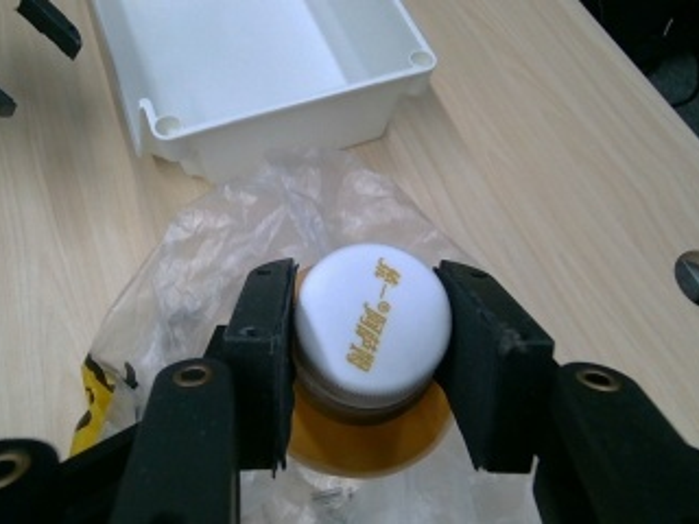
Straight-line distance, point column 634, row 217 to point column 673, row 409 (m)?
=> 0.148 m
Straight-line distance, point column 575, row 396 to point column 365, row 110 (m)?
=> 0.307 m
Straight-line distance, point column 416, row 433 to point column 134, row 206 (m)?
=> 0.316 m
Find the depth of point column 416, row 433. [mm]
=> 93 mm
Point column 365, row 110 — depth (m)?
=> 0.343 m
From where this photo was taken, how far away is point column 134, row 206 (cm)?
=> 34.6 cm
